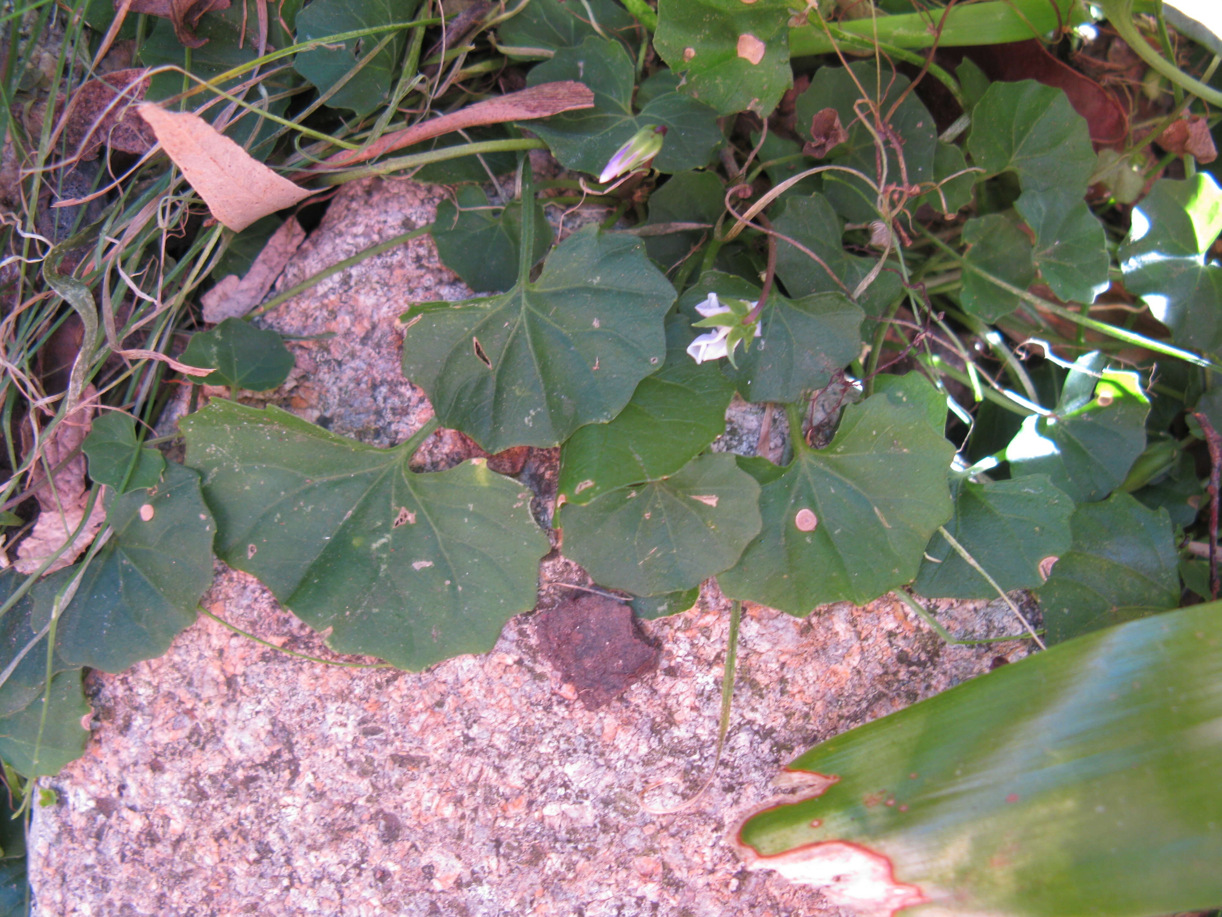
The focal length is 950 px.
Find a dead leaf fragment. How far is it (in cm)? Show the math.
Position in the image: (61, 498)
Opposite edges: (47, 571), (91, 385)
Size in pixels = sqrt((91 - 47)^2 + (571 - 385)^2) = 191 px
True size: about 2.6 cm
Depth = focal length * true size / size in pixels = 950 * 2.6 / 191 = 12.9 cm
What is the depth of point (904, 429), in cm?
11.8
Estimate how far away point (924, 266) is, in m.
0.139
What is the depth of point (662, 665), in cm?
12.5
